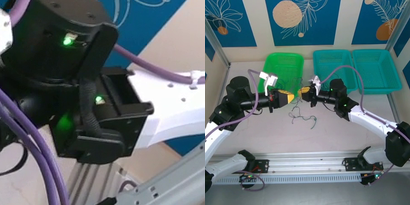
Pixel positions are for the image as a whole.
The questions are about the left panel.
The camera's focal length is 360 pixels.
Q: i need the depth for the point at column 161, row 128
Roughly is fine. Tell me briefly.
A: Around 33 centimeters.
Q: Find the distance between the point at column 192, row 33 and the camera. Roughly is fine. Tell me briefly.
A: Its depth is about 72 centimeters.
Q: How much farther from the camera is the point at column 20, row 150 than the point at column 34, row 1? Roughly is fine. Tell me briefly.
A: The point at column 20, row 150 is farther by 48 centimeters.
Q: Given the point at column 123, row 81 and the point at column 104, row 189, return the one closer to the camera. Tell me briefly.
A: The point at column 123, row 81, it seems.
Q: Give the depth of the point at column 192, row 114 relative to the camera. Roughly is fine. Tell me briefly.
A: 34 centimeters from the camera.
